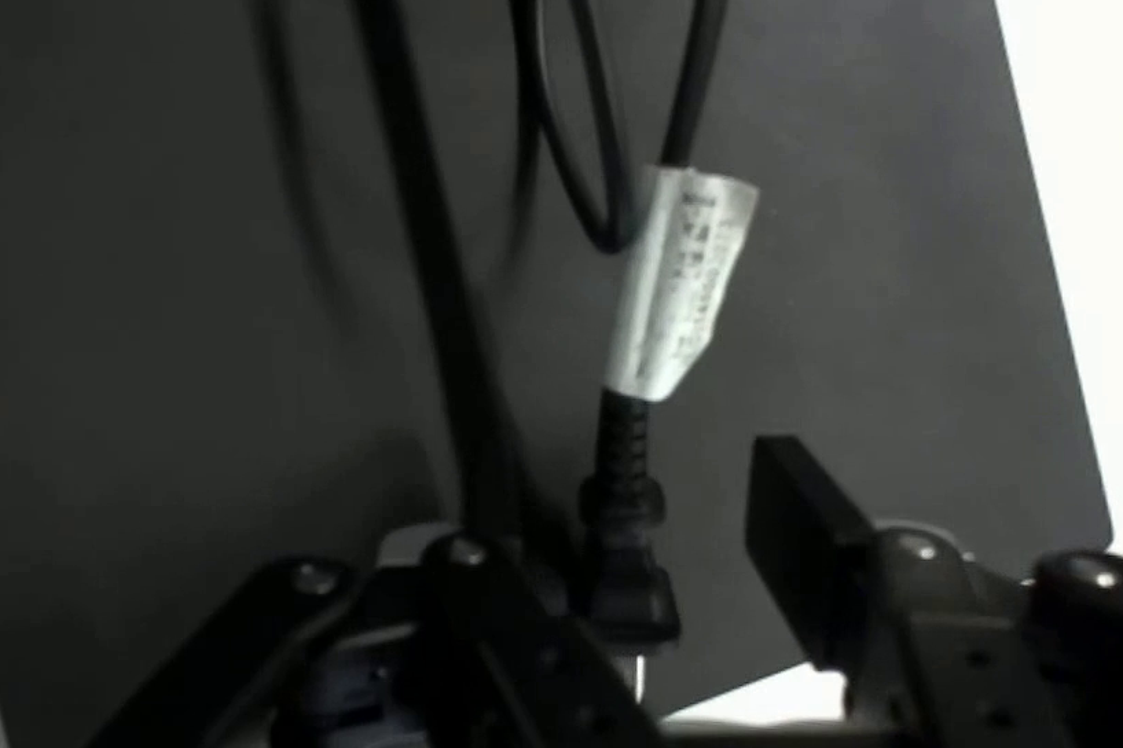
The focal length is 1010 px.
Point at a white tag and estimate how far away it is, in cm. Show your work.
Location: (701, 202)
Endpoints: (651, 400), (707, 174)
Apparent size = sqrt((707 - 651)^2 + (400 - 174)^2) = 233 px
Physical size: about 3.5 cm
Distance from the camera = focal length * physical size / apparent size = 1010 * 3.5 / 233 = 15.2 cm
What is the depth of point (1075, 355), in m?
0.223
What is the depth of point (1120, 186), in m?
0.248
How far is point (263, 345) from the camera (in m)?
0.175
